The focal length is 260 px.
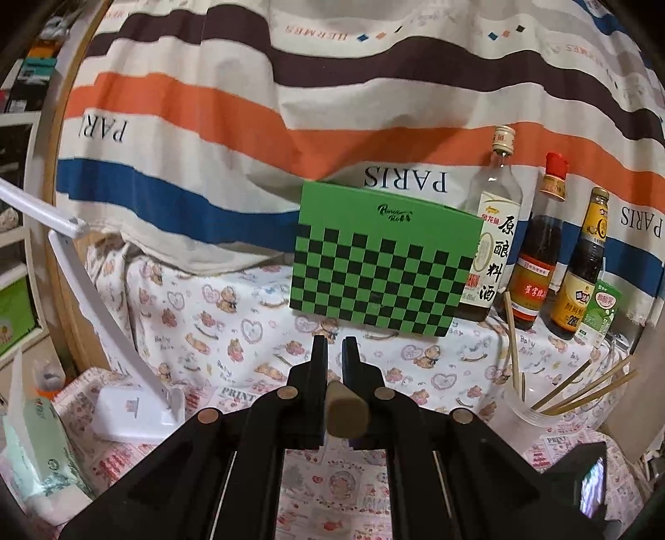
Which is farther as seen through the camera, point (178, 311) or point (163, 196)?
point (178, 311)

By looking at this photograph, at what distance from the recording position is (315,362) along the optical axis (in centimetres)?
9.9

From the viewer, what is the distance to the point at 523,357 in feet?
0.88

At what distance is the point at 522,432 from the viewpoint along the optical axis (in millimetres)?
196

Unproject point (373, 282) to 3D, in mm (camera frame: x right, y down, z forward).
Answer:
(41, 5, 243)

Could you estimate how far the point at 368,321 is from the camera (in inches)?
10.23

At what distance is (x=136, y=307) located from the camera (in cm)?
32.1

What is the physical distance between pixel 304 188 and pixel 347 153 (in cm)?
9.5

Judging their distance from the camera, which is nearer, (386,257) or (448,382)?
(386,257)

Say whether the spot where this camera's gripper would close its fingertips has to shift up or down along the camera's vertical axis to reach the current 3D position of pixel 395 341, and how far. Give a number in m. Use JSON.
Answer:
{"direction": "down", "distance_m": 0.040}

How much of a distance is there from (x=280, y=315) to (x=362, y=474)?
209 millimetres

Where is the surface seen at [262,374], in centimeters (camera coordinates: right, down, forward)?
(-9.6, 13.5, 32.9)

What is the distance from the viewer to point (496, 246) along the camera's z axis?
0.848 ft

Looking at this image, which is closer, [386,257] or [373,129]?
[386,257]

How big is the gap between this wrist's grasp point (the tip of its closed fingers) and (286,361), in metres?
0.21

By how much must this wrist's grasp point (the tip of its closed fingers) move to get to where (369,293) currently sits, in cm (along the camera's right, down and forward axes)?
(3.8, -1.9, 11.7)

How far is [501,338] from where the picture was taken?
0.879 feet

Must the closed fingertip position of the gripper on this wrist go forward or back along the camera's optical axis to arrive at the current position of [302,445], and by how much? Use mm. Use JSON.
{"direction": "back", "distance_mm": 65}

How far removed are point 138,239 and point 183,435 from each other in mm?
339

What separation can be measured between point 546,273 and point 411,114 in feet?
0.89

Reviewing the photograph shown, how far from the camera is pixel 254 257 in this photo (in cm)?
34.2

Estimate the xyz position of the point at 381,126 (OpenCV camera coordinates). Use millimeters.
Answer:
(58, -173, 252)

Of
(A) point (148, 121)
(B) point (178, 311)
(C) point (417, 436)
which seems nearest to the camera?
(C) point (417, 436)

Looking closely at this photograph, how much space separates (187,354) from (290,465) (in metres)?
0.24

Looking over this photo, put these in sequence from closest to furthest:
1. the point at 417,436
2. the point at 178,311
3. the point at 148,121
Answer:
the point at 417,436 < the point at 148,121 < the point at 178,311

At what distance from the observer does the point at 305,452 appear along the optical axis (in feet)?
0.79

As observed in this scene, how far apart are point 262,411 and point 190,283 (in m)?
0.29
